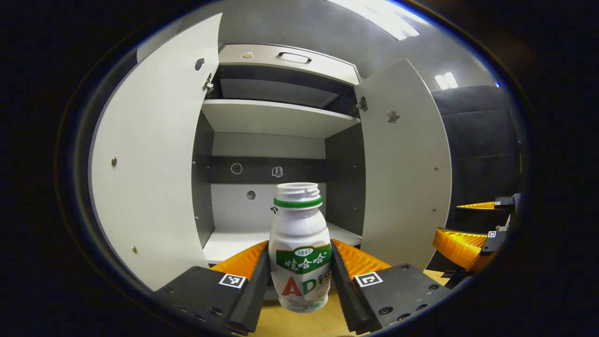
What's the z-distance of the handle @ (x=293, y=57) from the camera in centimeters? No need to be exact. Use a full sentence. Looking through the camera, the handle @ (x=293, y=57) is about 37 centimetres away.
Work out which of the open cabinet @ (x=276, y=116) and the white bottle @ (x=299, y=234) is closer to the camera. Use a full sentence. In the depth comparison of the open cabinet @ (x=276, y=116) and the white bottle @ (x=299, y=234), the closer one is the white bottle.
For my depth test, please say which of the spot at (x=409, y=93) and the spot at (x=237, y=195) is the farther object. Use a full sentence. In terms of distance to the camera, between the spot at (x=409, y=93) and the spot at (x=237, y=195) the larger belongs to the spot at (x=237, y=195).
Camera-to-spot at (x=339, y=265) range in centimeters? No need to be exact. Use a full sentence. The spot at (x=339, y=265) appears at a camera distance of 9 centimetres.
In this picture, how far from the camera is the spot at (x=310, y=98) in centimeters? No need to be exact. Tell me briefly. The depth of the spot at (x=310, y=98) is 59 centimetres.
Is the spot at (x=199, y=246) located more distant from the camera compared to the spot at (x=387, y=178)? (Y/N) N.
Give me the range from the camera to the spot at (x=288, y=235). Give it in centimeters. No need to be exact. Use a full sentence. The z-distance from the camera to the spot at (x=288, y=235) is 10 centimetres.
